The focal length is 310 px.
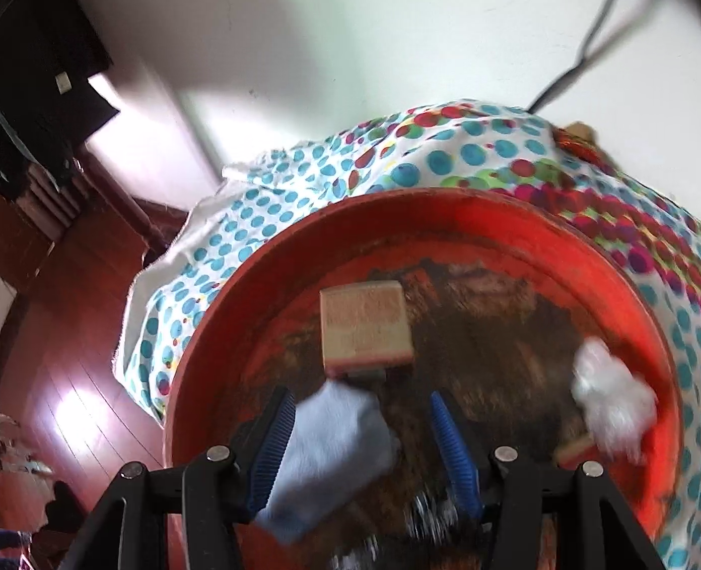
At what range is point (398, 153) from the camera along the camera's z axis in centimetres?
27.2

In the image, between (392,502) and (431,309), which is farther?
(431,309)

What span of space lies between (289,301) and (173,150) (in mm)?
829

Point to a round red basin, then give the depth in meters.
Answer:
(467,201), 0.204 meters

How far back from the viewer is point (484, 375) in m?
0.173

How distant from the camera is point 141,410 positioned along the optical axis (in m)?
0.806

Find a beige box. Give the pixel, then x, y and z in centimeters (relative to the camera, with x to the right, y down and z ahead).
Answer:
(363, 327), at (0.7, 2.1, 15.3)

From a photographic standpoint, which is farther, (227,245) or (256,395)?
(227,245)

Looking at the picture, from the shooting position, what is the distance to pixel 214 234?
48.3cm

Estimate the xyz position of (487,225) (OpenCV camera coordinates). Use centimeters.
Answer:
(10.1, -4.6, 21.1)

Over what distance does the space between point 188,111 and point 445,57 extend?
0.588m

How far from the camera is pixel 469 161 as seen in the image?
0.249 metres

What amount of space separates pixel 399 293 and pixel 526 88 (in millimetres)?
311

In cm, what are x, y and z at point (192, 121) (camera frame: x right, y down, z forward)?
(-38.1, -40.1, 60.0)

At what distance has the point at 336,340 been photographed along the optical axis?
15.1 centimetres

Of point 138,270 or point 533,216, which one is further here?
point 138,270

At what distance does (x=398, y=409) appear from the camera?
0.171 meters

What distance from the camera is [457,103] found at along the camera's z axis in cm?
28.8

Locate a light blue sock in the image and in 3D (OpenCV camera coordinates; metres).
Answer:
[331,460], at (-0.010, 0.082, 0.128)

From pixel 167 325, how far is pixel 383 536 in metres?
0.353
